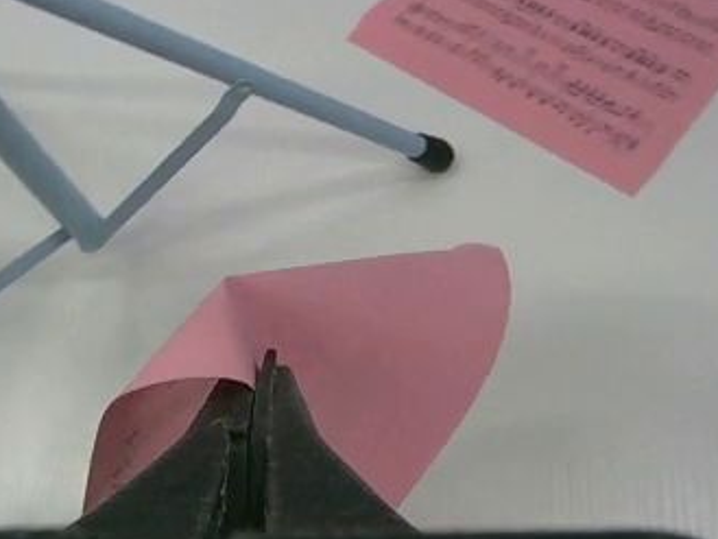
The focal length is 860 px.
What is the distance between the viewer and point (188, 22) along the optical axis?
592 mm

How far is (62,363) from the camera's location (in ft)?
1.611

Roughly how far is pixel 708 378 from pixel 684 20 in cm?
22.8

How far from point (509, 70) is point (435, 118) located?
0.182ft

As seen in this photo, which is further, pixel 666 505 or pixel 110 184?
pixel 110 184

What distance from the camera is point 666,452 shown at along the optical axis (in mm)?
426

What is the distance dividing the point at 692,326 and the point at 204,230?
10.97 inches

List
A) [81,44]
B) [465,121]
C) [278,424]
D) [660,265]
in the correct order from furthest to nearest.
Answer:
[81,44], [465,121], [660,265], [278,424]

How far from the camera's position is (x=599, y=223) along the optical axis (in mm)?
485

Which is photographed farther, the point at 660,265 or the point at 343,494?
the point at 660,265

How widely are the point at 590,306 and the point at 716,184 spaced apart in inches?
4.01

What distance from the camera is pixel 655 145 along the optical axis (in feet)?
1.644

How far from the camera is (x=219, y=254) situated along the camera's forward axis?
50.9 centimetres

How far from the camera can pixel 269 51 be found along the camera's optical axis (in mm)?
570

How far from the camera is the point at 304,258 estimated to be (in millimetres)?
500

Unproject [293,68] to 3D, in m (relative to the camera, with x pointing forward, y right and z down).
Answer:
(0.562, -0.044, -0.132)

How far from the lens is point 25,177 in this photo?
41.3cm

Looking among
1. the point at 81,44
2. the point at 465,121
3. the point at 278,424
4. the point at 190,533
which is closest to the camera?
the point at 190,533

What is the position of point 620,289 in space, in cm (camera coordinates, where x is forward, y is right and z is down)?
(46.7, 13.8, 1.1)

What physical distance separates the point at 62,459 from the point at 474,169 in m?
0.289

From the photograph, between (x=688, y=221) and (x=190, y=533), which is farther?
(x=688, y=221)

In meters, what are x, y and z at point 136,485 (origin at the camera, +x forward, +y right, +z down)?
(0.092, -0.024, 0.024)

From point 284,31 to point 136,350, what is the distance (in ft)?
0.780
